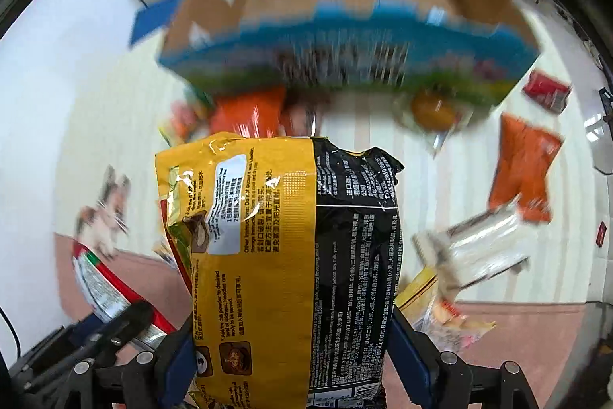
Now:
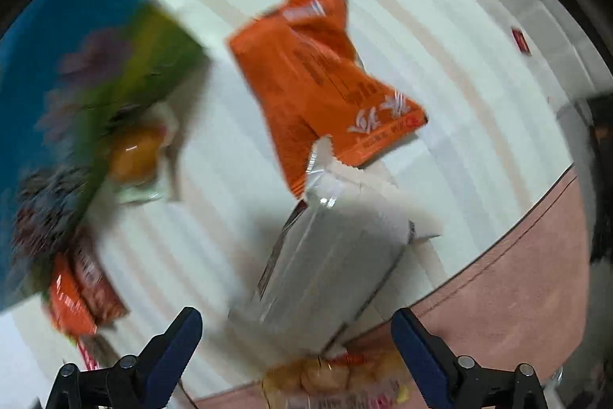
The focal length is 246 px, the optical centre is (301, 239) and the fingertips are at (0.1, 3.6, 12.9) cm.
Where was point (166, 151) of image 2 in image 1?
[452, 130]
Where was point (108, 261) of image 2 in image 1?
[327, 134]
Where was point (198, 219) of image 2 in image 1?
[436, 176]
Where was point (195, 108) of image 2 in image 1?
[472, 124]
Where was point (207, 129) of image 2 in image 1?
[472, 140]
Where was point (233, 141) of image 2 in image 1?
[480, 160]
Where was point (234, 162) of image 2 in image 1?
[474, 169]
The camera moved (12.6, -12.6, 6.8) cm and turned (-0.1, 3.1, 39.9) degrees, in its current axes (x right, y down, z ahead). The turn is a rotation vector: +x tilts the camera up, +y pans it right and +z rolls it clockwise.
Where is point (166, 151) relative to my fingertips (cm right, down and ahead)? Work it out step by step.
Match in image 1: (452, 130)
Lens distortion: too large to triangulate
Depth by eye ≈ 14.8 cm
Right of the camera ≈ -9.6 cm
Down from the camera ≈ -6.2 cm
Offset = (right, down, depth) - fingertips = (-9.6, -6.2, 14.8) - (0.1, 3.6, 12.9) = (-9.7, -9.8, 1.9) cm
Between the fingers? no
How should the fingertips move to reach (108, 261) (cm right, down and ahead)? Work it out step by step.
Match in image 1: (327, 134)
Lens distortion: too large to triangulate
Depth by eye ≈ 18.7 cm
Right of the camera ≈ -19.2 cm
Down from the camera ≈ 2.2 cm
Offset = (right, down, depth) - fingertips = (-19.2, 2.2, 18.7) - (0.1, 3.6, 12.9) = (-19.3, -1.4, 5.8) cm
Between the fingers? no
